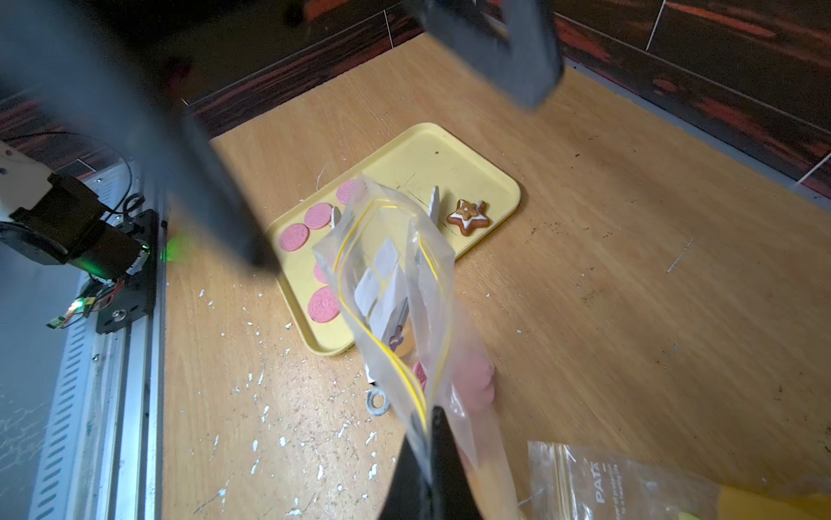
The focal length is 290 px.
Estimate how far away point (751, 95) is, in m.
0.32
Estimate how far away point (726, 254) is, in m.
0.29
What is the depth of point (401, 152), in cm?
45.4
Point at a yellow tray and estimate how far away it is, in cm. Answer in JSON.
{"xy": [427, 152], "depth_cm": 44.2}
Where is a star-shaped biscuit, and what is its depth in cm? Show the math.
Position in the image: (468, 215)
Endpoints: (450, 224), (485, 207)
Span in the image = √((485 − 450)² + (224 − 207)²) = 39 px
Physical span ≈ 4.8 cm
Depth = focal length × physical span ÷ span in the image = 290 × 4.8 ÷ 39 = 35.7 cm
